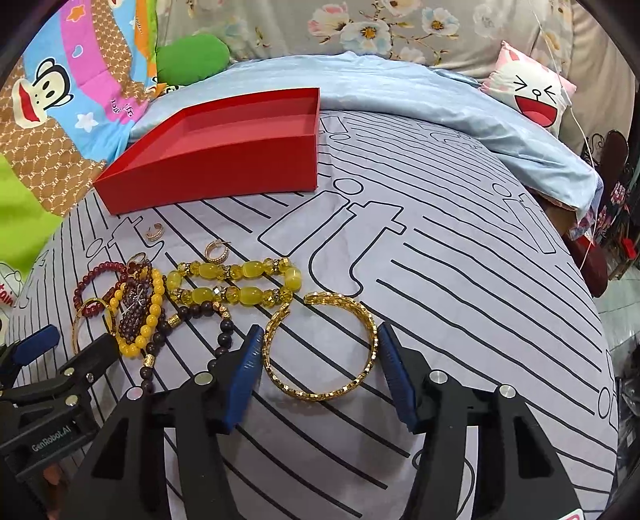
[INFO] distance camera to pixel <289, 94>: 0.312 meters
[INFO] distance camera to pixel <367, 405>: 0.101 meters
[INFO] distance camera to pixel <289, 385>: 0.109 meters
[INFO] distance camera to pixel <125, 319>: 0.118 meters
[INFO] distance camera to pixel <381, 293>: 0.139 meters
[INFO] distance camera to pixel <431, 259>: 0.152 meters
